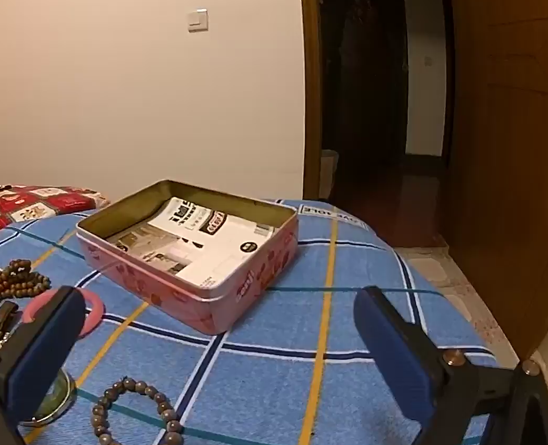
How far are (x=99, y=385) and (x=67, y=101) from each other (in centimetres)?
154.9

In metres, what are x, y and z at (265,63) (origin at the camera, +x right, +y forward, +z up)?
(-0.018, 1.194, 0.639)

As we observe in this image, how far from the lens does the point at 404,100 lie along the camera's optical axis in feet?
8.759

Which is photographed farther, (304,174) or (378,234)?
(378,234)

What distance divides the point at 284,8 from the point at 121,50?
735mm

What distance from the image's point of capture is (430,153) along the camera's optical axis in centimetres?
290.5

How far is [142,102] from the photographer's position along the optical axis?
4.147ft

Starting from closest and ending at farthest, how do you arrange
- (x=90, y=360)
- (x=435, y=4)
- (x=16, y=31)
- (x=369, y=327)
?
(x=369, y=327) → (x=90, y=360) → (x=16, y=31) → (x=435, y=4)

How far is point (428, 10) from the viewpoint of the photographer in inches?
89.64

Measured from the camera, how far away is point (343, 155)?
9.501 ft

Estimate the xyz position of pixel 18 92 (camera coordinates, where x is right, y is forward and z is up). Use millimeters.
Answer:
(-1335, 1212, 684)

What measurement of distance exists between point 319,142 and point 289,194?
26.8cm

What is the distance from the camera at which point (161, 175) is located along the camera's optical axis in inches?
55.65

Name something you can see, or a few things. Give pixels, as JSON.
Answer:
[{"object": "dark bead bracelet", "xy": [137, 420]}]

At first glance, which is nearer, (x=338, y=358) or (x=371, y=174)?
(x=338, y=358)

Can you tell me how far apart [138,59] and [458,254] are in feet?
5.716

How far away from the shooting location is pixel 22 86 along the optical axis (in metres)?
1.199

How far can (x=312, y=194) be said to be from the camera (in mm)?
1440
